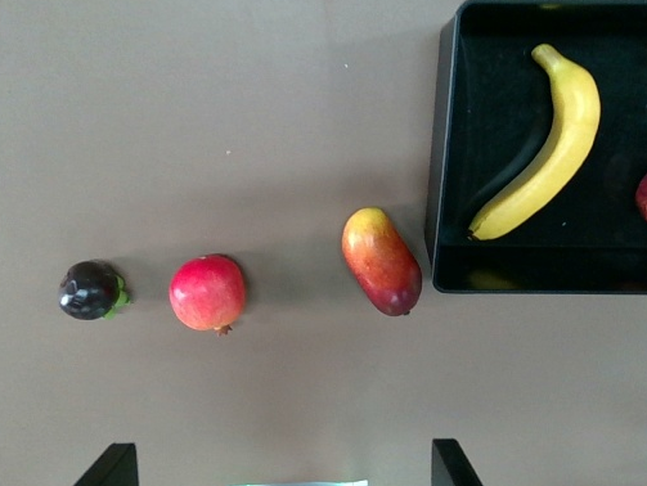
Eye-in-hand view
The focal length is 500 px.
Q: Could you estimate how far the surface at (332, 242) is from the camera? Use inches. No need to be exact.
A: 21 in
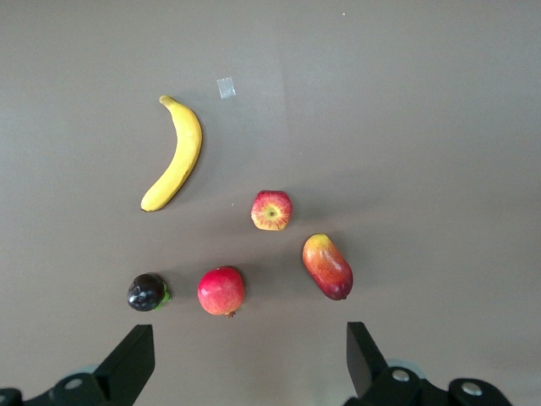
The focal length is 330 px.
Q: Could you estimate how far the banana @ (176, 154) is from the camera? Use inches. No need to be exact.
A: 20 in
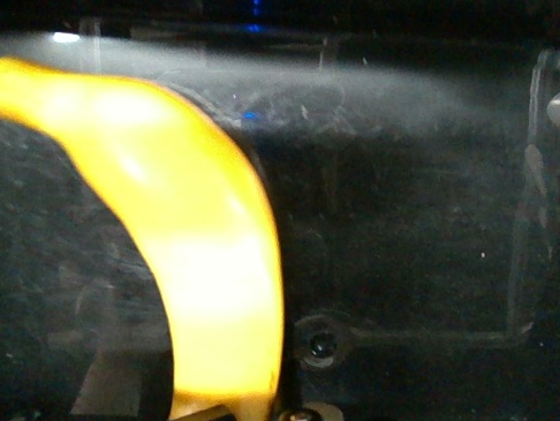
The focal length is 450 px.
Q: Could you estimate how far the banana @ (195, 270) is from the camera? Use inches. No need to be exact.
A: 5 in
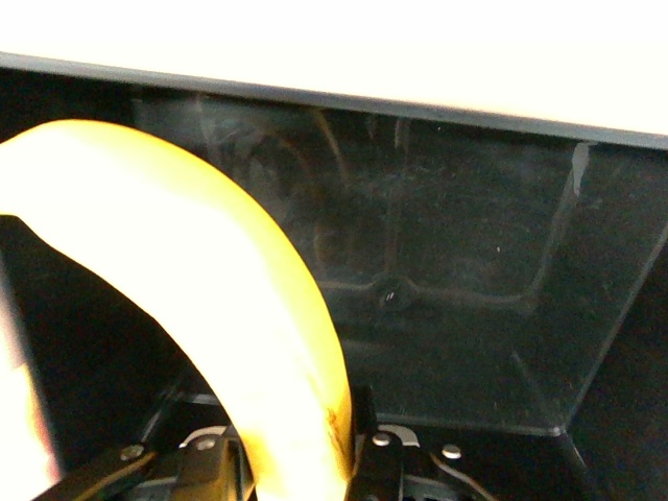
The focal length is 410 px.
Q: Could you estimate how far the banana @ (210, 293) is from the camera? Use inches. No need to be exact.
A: 4 in
